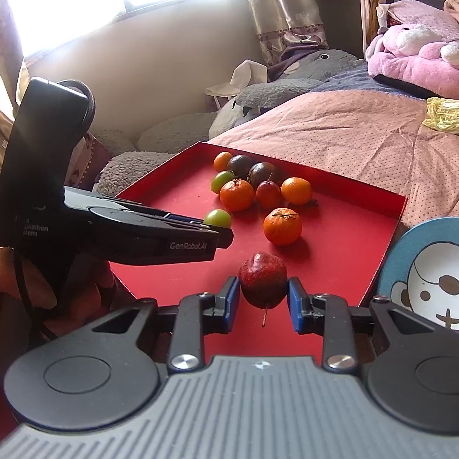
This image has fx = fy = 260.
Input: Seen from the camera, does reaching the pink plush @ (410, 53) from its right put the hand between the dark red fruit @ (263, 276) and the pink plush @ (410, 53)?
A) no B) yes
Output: A
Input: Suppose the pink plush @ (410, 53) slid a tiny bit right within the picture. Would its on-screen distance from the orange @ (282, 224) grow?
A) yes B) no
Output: A
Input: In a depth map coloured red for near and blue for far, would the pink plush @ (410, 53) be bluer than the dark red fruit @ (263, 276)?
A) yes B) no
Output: A
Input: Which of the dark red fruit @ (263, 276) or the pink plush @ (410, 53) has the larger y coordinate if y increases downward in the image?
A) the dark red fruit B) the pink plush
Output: A
